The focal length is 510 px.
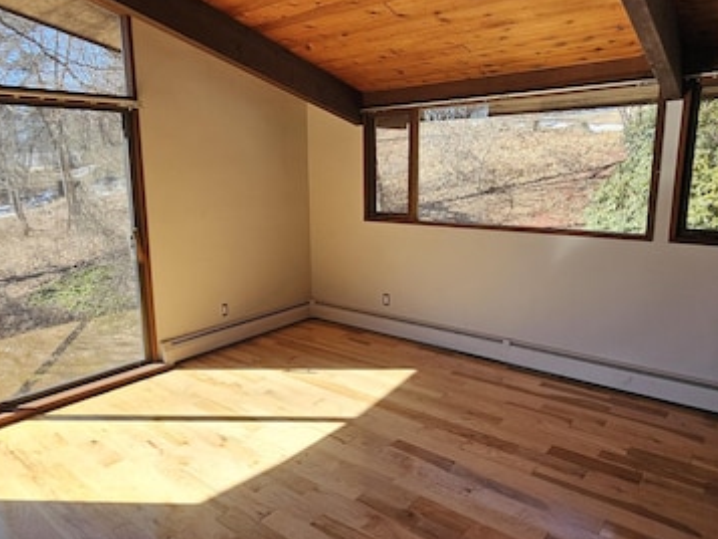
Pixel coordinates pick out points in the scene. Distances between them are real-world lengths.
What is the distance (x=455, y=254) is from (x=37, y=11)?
336cm

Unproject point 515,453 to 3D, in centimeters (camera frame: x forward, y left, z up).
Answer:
(278, -82, -98)

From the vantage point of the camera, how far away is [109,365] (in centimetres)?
363

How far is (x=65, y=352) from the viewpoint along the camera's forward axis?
3.35 m

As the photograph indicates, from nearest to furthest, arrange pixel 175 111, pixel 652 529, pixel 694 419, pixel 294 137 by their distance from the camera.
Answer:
1. pixel 652 529
2. pixel 694 419
3. pixel 175 111
4. pixel 294 137

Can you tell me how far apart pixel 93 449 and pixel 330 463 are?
1341 mm

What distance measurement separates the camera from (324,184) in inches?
195

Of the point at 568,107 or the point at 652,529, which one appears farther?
the point at 568,107

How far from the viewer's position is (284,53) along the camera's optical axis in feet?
11.9

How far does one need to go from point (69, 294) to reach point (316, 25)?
2.42 m

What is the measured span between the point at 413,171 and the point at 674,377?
2387 mm

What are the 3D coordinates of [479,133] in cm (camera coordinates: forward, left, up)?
(400, -91, 106)

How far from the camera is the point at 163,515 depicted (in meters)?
2.24

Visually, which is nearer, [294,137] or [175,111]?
[175,111]

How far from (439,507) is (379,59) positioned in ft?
9.50

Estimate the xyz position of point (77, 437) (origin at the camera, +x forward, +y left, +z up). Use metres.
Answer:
(2.87, 1.66, -0.98)

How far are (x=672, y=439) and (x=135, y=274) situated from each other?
3.60 metres

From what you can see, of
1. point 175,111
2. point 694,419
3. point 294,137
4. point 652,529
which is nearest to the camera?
point 652,529

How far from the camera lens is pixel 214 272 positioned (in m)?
4.25

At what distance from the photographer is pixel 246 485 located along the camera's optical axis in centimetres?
247

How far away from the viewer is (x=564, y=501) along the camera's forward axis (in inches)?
94.4

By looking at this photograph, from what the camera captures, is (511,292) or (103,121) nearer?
(103,121)

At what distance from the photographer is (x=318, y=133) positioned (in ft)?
16.0
